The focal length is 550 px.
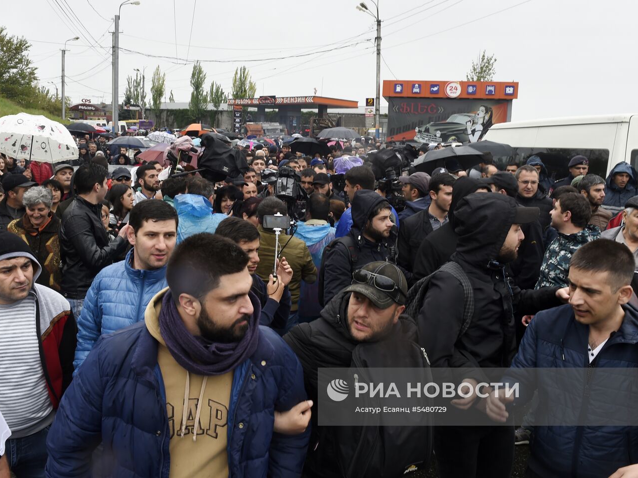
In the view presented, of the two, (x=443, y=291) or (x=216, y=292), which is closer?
(x=216, y=292)

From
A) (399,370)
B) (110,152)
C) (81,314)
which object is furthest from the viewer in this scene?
(110,152)

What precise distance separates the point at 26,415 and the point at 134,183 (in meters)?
7.62

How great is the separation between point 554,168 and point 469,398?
28.4 ft

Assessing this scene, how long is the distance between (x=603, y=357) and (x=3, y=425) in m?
2.73

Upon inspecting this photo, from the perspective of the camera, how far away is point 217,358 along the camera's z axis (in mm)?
2077

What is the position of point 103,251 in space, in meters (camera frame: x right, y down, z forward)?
(-1.76, 0.11, 4.50)

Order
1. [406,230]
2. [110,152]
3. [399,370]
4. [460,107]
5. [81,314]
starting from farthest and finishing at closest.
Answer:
1. [460,107]
2. [110,152]
3. [406,230]
4. [81,314]
5. [399,370]

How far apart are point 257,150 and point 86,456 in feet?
43.0

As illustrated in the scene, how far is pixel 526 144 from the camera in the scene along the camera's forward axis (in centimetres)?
1178

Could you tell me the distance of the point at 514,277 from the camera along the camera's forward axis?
203 inches

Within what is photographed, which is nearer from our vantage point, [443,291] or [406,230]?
[443,291]

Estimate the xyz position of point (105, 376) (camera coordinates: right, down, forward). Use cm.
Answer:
(-83, 53, 213)

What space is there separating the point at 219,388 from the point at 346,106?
73177 millimetres

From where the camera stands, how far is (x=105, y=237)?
479 cm

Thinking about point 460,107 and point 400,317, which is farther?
point 460,107

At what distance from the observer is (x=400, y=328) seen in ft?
9.03

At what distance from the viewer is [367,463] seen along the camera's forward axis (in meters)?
2.48

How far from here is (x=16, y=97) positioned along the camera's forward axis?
131 ft

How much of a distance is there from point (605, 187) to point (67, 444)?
7.66 metres

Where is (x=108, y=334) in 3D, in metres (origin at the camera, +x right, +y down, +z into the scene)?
(-1.16, 0.53, 3.04)

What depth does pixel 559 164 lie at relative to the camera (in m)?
10.3

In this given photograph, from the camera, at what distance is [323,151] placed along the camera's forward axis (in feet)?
52.5
